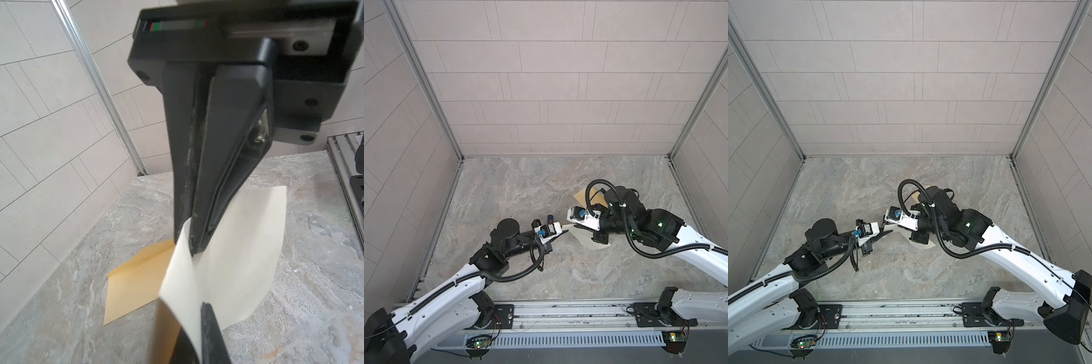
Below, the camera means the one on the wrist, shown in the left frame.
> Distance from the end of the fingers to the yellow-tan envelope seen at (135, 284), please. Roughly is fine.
391 mm
